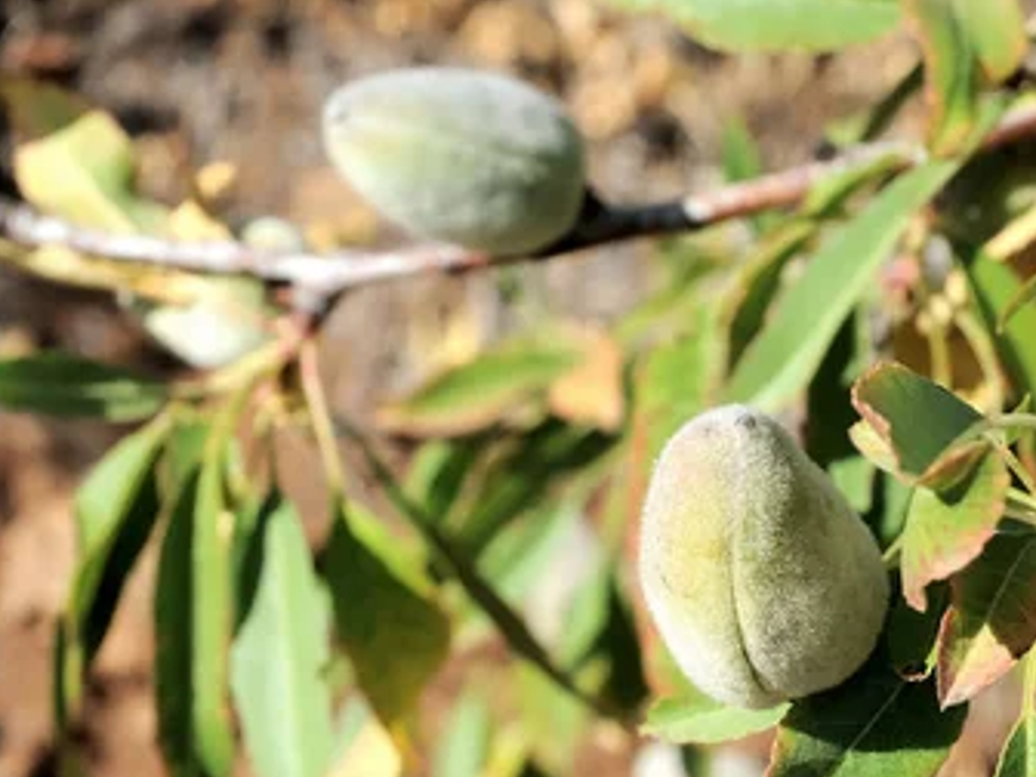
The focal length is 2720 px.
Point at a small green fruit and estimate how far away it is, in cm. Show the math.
Pixel: (756, 562)
Opposite edges: (695, 417), (809, 692)
Apparent span = √((809 - 695)² + (692 - 417)²) = 298 px
True span ≈ 3.2 cm
Depth = focal length · true span / apparent span = 2720 · 3.2 / 298 = 29.2 cm
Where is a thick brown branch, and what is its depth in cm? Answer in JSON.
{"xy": [599, 229], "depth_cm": 42.0}
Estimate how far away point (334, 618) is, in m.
0.42
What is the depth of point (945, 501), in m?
0.27
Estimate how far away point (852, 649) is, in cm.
29.5
